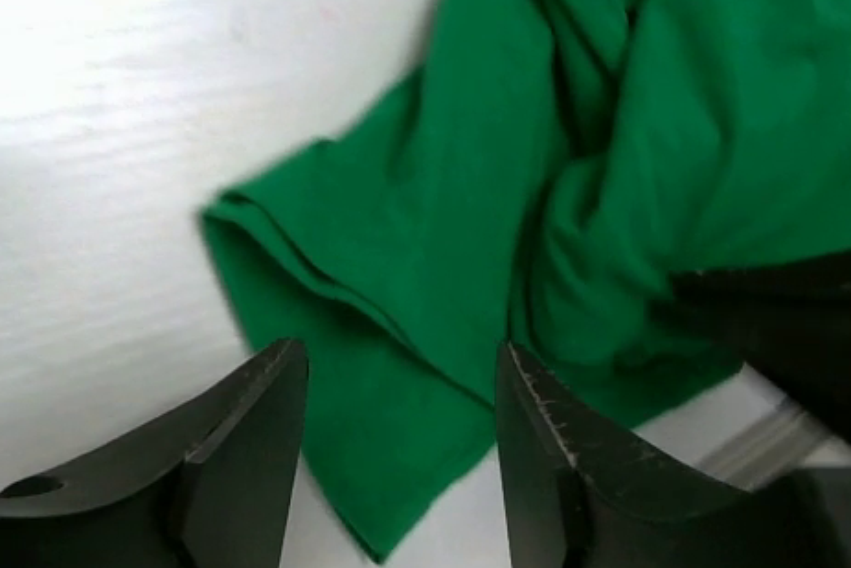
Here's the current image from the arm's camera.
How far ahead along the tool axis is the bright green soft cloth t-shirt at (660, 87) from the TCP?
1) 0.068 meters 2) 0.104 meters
2
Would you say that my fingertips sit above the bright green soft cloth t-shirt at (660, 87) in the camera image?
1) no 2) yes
1
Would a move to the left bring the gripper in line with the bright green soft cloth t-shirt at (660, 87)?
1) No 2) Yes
1
